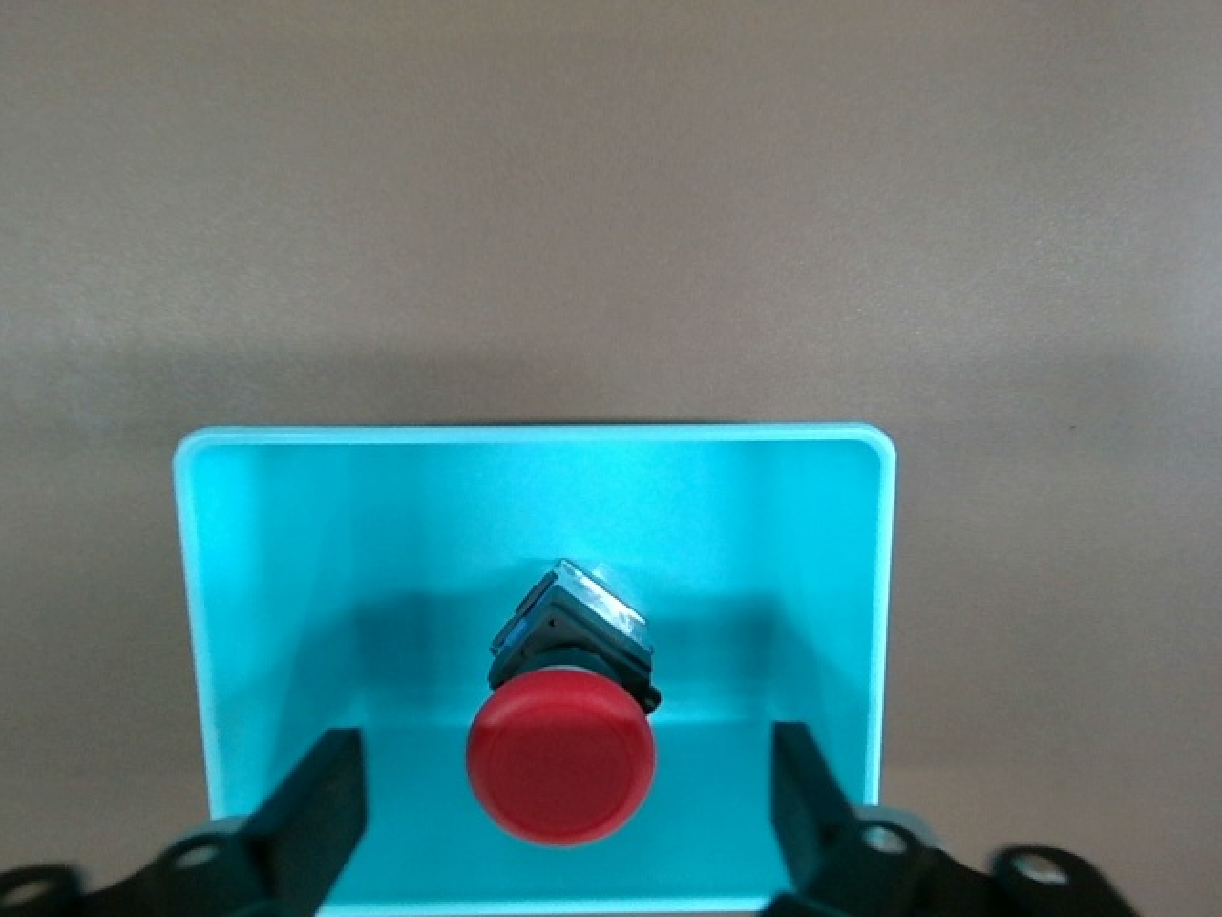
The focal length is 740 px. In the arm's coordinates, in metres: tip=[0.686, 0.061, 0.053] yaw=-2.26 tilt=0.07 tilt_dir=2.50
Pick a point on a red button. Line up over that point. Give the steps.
Red button: pixel (562, 759)
Going straight down, the gripper lands at: (570, 746)
Offset right in the picture: about 0.000 m
Offset up in the picture: about 0.011 m
Picture right, in the arm's axes = (cos(yaw), sin(yaw)) = (cos(-2.26), sin(-2.26)) = (-0.636, -0.772)
Picture up, in the arm's axes = (-sin(yaw), cos(yaw)) = (0.772, -0.636)
Move = offset right * picture right + offset up * picture up = 0.000 * (-0.636, -0.772) + 0.011 * (0.772, -0.636) = (0.008, -0.007) m
Goal = tip + move = (0.686, 0.061) + (0.008, -0.007) = (0.694, 0.054) m
Length of the move = sqrt(0.008^2 + (-0.007)^2) = 0.011 m
Lined up to begin with (within 0.02 m)? 0.011 < 0.02, so yes
